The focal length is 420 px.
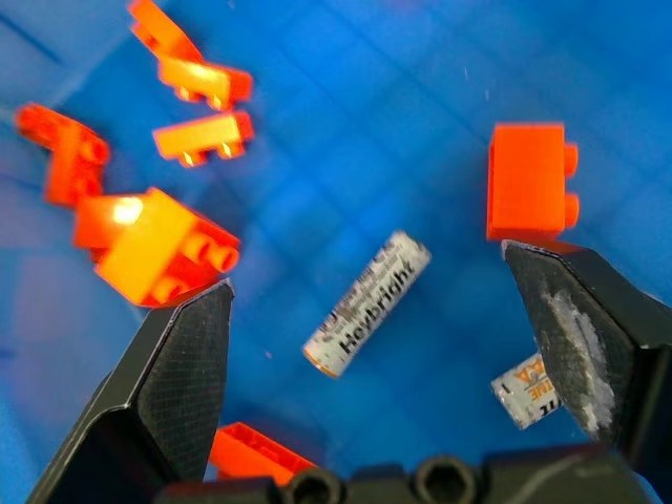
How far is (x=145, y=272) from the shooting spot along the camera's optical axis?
0.119 meters

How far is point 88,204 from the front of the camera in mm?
146

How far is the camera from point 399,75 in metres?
0.155

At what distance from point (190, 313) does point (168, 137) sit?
8.9cm

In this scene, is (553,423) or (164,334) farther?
(553,423)

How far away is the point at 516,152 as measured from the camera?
12.3 cm

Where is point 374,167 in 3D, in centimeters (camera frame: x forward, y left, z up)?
(14.7, -1.6, 3.0)

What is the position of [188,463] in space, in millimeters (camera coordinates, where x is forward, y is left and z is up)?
(71, 25, -37)

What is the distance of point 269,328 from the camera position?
0.140 meters

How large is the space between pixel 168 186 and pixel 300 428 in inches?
3.90

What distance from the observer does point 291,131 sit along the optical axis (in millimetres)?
155

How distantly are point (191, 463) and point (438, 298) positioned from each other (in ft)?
0.290

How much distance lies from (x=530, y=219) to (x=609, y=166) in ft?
0.136

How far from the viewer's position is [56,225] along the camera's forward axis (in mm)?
163

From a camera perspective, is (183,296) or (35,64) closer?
(183,296)

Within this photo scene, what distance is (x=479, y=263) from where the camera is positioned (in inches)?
5.27

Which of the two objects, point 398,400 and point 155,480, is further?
point 398,400

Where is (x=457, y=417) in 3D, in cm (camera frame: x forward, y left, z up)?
(12.5, -3.8, -5.0)

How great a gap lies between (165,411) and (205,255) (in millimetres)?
69

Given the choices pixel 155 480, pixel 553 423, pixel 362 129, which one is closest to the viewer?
pixel 155 480

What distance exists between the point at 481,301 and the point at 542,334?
1.77 inches

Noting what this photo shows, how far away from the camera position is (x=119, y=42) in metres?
0.180

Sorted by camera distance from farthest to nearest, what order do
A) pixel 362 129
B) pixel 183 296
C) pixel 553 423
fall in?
pixel 362 129 > pixel 553 423 > pixel 183 296
